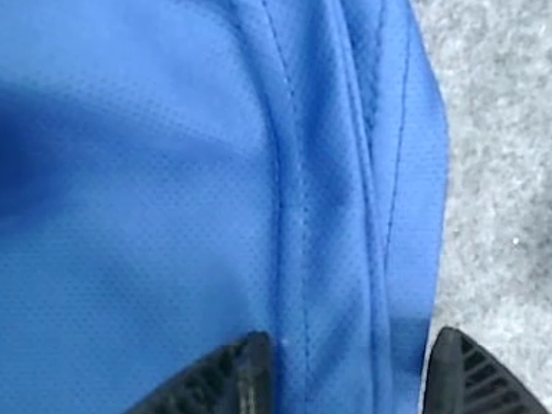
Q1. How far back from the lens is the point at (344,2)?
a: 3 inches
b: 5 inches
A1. b: 5 inches

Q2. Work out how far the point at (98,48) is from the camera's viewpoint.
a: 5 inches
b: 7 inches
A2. a: 5 inches

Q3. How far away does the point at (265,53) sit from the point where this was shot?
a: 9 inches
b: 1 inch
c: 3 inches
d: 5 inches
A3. d: 5 inches

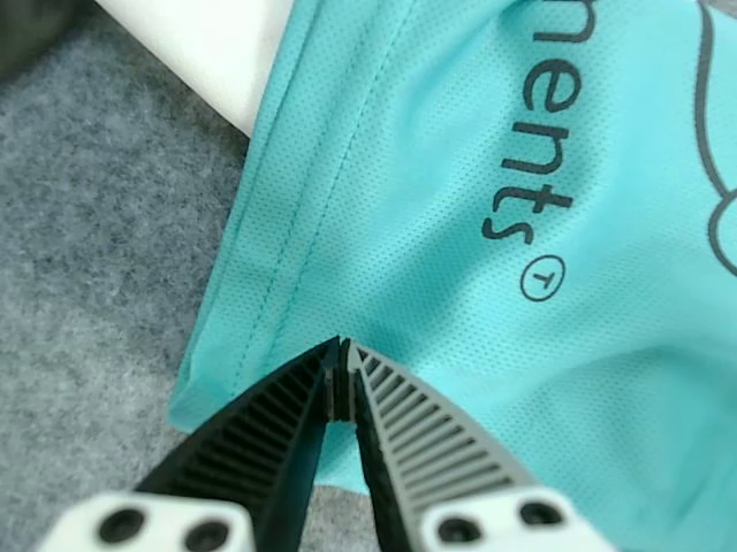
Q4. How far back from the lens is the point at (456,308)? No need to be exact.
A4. 5 inches

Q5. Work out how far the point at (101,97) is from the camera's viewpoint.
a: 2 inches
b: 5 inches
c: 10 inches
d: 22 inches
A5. b: 5 inches

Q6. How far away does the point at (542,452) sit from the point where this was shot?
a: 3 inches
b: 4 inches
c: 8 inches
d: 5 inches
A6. d: 5 inches

